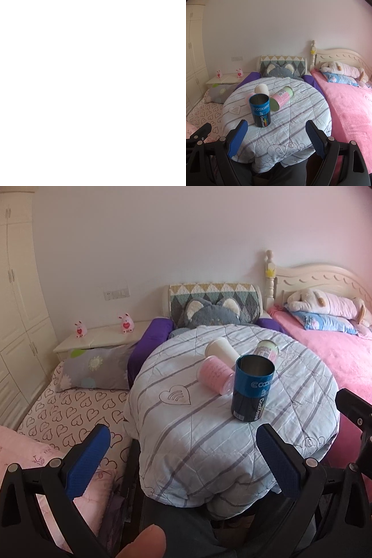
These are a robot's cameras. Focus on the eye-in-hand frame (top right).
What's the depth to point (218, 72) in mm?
About 1427 mm.
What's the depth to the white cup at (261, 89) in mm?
About 422 mm.
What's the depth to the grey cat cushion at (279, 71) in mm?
About 1129 mm.
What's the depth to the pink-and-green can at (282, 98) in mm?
About 376 mm.
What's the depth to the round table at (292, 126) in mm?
About 306 mm.
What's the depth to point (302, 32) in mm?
About 1107 mm.
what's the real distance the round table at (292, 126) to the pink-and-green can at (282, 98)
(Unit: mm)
That's roughly 125 mm.
